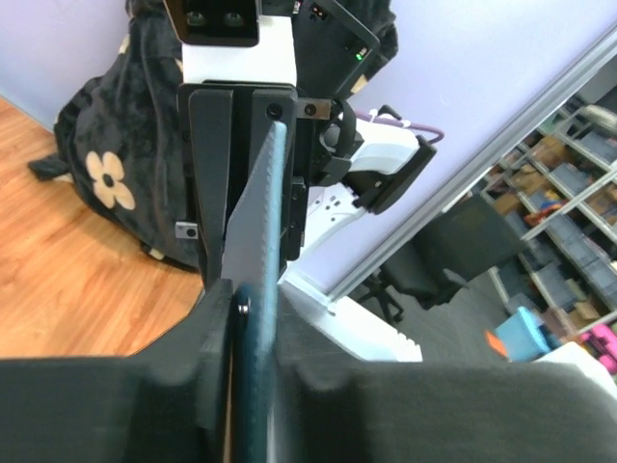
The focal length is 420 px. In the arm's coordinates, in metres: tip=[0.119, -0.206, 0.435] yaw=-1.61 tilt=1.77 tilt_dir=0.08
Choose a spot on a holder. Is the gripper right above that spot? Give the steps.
Holder: pixel (260, 241)
Where the gripper would land: below the picture
Error right in the picture ~ -0.013 m
Error up in the picture ~ -0.012 m (as if seen from straight overhead; perspective puts the point's pixel above the landing spot)
Picture right, in the arm's axes = (cos(yaw), sin(yaw)) = (cos(-1.61), sin(-1.61)) = (-0.039, -0.999)
Picture up, in the arm's axes = (-sin(yaw), cos(yaw)) = (0.999, -0.039)
Move = error right * picture right + error up * picture up = -0.013 * (-0.039, -0.999) + (-0.012) * (0.999, -0.039) = (-0.011, 0.013) m
New position = tip + move = (0.119, -0.206) + (-0.011, 0.013) = (0.108, -0.193) m
Length of the move = sqrt((-0.011)**2 + 0.013**2) = 0.017 m
Lined up (within 0.02 m)? 0.017 < 0.02, so yes
